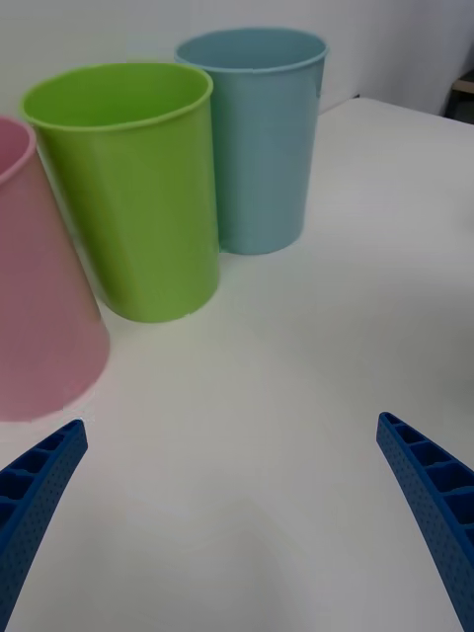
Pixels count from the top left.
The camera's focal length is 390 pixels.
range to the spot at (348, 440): 34cm
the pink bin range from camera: 29cm
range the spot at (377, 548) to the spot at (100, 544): 21cm
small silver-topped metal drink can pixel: small silver-topped metal drink can not visible
